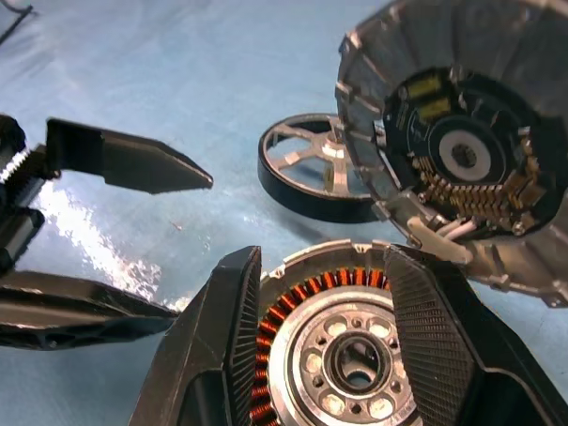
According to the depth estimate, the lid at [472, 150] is 104 mm from the camera.
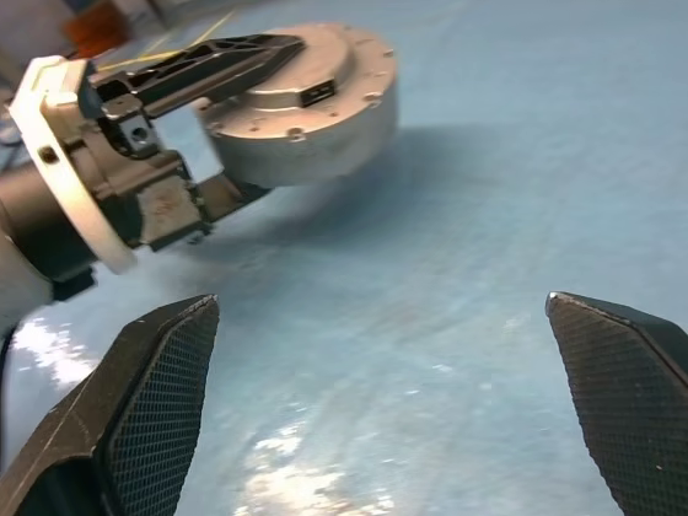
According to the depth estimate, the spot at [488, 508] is 137 mm from the camera.
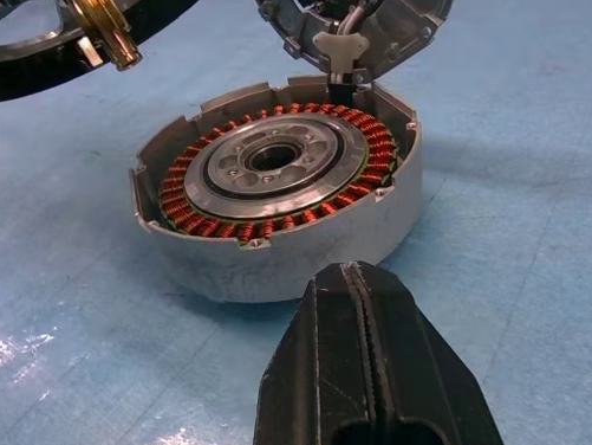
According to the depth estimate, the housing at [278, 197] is 145 mm from the camera.
